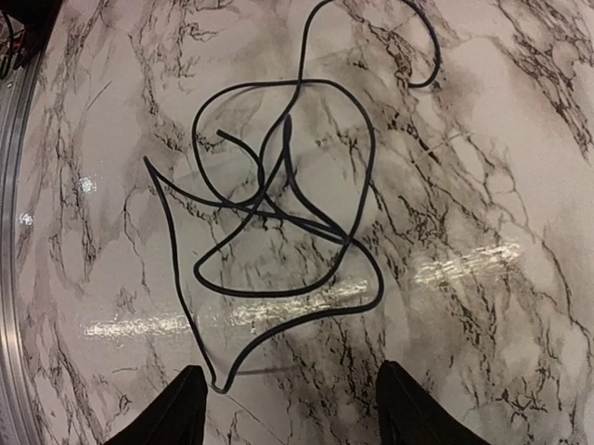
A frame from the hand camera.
camera range to the point at (416, 111): 5 inches
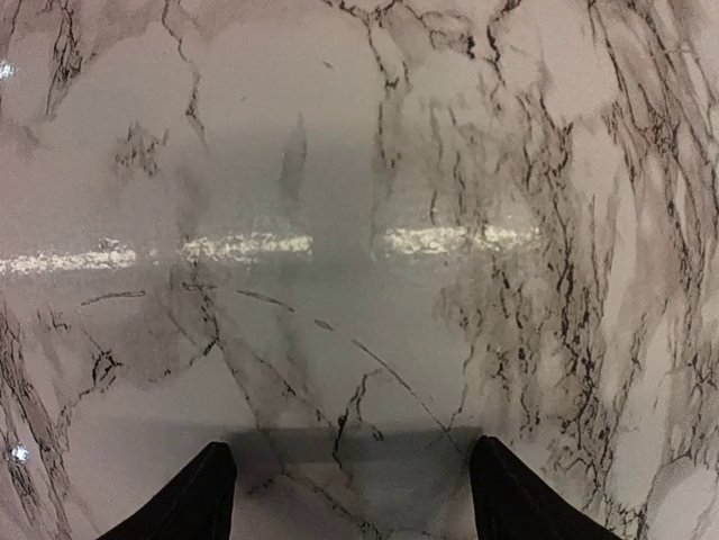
camera range to the point at (305, 483): 4 inches
